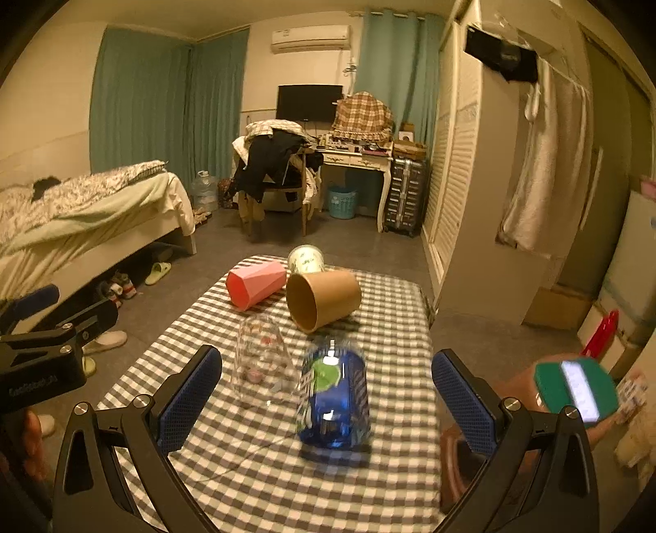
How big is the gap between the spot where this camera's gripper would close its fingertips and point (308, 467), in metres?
0.161

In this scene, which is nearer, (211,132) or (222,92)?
(222,92)

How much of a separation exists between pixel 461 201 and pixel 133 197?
175.5 centimetres

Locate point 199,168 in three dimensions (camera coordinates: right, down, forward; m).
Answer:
(-1.803, -1.512, 3.027)

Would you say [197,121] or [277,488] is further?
[197,121]

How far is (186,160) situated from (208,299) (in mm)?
3563

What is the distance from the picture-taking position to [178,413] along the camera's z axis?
2.60 inches

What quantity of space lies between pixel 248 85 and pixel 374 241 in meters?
2.474

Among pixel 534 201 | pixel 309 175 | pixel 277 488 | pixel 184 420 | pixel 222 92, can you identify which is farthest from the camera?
pixel 222 92

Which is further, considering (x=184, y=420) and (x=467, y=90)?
(x=467, y=90)

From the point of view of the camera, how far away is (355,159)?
6.812 ft

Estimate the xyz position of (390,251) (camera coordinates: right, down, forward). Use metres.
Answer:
(0.498, -0.186, 1.948)

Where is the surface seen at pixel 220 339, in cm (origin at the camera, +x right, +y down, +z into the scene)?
(-15.5, 9.3, 33.5)

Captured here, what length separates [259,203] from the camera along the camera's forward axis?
77.06 inches

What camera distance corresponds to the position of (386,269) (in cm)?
169.2

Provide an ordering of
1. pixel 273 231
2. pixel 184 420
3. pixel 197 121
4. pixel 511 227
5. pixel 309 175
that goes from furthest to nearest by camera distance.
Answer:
pixel 197 121 → pixel 273 231 → pixel 309 175 → pixel 511 227 → pixel 184 420

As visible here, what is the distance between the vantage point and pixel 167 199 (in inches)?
49.66

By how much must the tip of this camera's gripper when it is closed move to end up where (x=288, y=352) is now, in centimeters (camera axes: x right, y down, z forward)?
(-5.3, 6.7, 19.9)

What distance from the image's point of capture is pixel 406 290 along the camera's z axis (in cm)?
49.1

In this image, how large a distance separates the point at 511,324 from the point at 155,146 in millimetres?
3972

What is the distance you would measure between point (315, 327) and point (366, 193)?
240.0cm

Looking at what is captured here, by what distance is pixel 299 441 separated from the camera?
0.216m

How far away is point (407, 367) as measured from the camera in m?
0.314

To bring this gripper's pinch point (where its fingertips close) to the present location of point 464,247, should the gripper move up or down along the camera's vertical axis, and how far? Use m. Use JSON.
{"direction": "up", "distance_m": 0.174}

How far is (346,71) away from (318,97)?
438 mm

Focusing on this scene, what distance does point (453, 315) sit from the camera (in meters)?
1.265

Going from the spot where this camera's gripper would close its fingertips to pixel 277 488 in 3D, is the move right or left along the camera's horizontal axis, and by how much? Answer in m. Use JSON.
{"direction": "left", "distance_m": 0.047}
